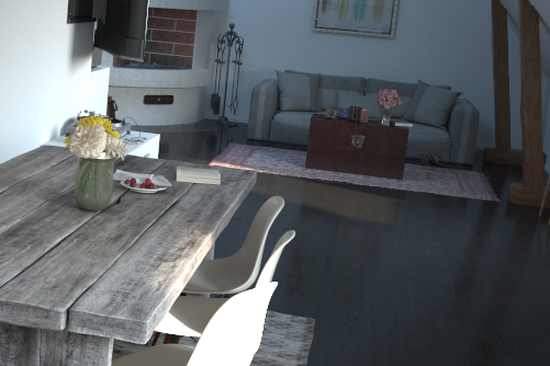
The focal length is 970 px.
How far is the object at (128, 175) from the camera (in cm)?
444.7
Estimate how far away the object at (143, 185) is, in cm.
423.4
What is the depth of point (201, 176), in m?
4.562
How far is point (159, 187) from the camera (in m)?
4.216
